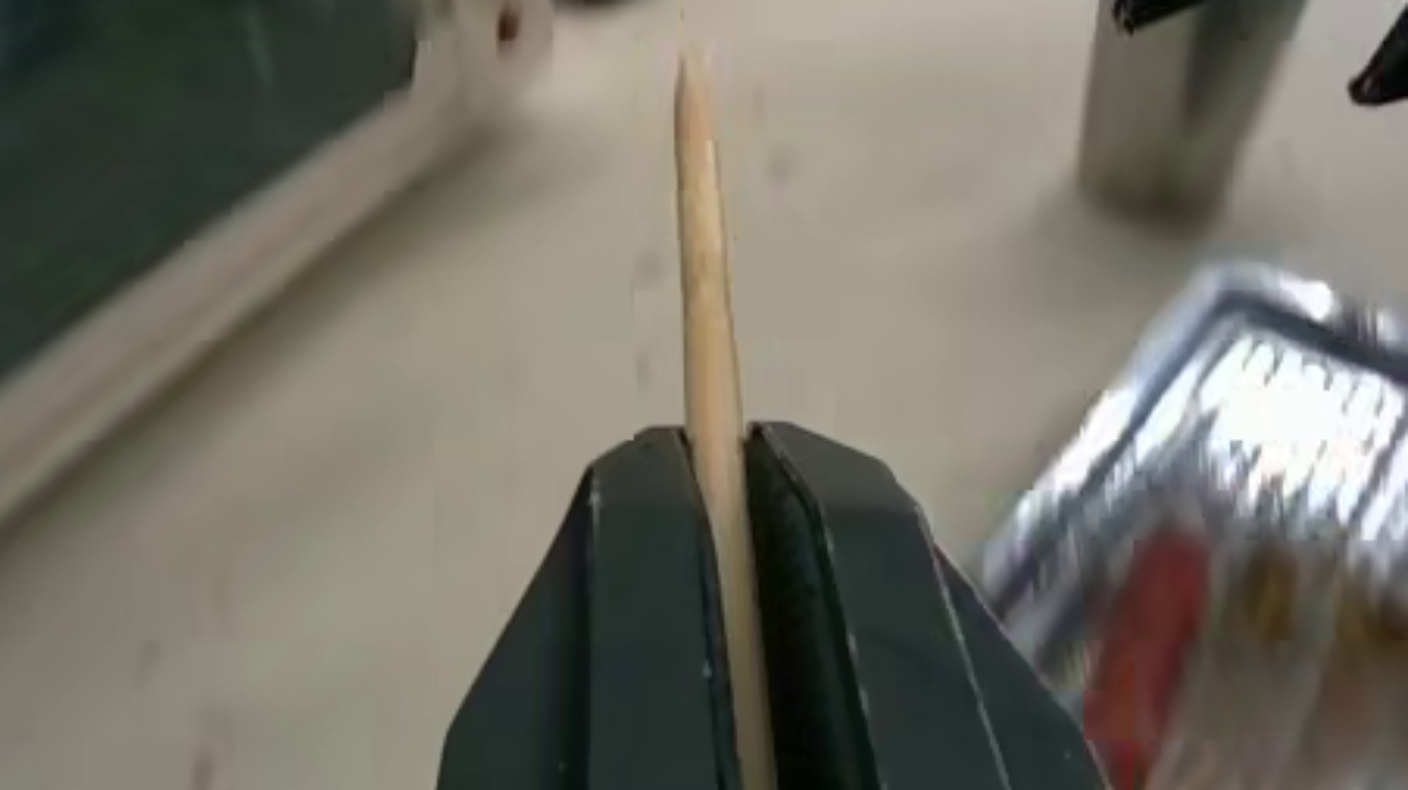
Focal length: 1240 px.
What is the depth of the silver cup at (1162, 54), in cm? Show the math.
Physical size ≈ 5.1 cm
Endpoints: (1091, 43), (1276, 74)
Size in the image = √((1276 - 1091)² + (74 - 43)²) = 188 px
Depth = focal length × physical size / size in the image = 1240 × 5.1 / 188 = 33.6 cm
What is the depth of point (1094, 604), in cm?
24.6
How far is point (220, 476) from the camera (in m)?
0.302
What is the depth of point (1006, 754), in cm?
6.4
